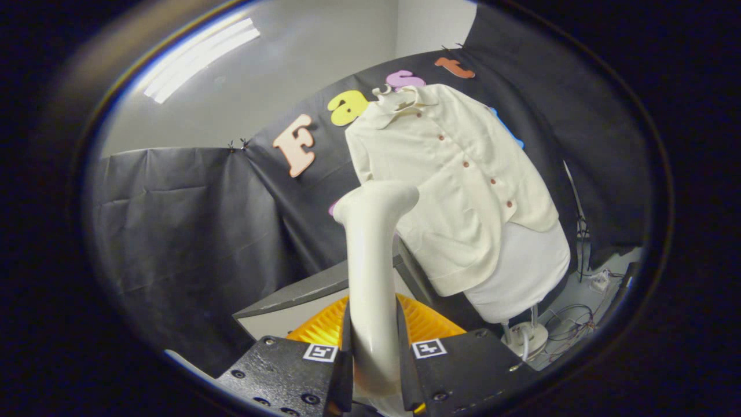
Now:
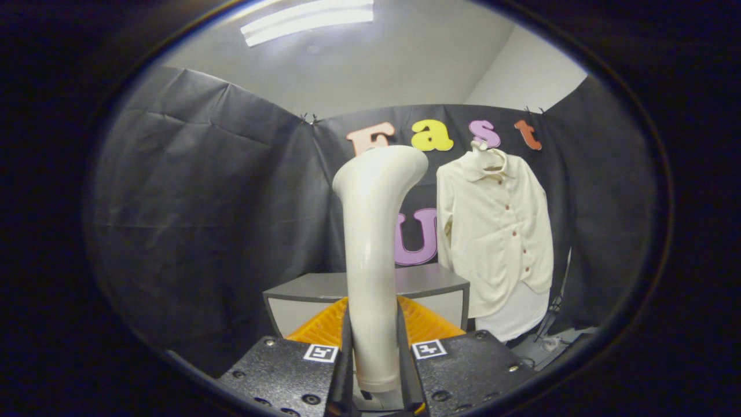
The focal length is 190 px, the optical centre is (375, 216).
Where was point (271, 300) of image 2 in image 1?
[242, 320]
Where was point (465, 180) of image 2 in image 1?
[375, 130]
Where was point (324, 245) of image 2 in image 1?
[292, 256]
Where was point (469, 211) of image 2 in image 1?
[392, 160]
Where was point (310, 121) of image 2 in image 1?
[240, 146]
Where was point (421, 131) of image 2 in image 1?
[337, 107]
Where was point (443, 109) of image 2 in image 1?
[354, 78]
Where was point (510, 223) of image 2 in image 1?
[453, 153]
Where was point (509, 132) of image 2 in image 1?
[432, 71]
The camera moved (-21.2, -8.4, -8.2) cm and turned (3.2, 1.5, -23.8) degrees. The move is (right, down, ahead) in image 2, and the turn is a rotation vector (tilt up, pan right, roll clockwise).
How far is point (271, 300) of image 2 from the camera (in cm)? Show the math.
Match in image 1: (242, 320)
Lens distortion: too large to triangulate
Estimated depth ≈ 39.9 cm
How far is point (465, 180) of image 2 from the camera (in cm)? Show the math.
Match in image 1: (375, 130)
Lens distortion: too large to triangulate
Estimated depth ≈ 56.3 cm
